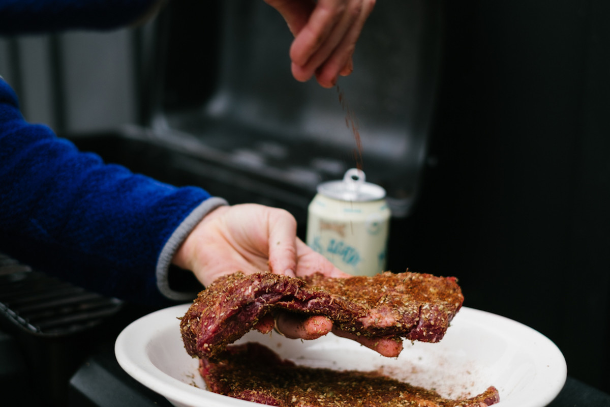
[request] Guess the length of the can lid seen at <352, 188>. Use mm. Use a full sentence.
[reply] Measured along its longest side, the can lid seen at <352, 188> is about 56 millimeters.
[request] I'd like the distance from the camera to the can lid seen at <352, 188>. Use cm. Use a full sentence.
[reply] The depth of the can lid seen at <352, 188> is 72.3 centimeters.
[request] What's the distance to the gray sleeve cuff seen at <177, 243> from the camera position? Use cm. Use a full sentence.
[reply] The z-distance from the camera to the gray sleeve cuff seen at <177, 243> is 65.2 centimeters.
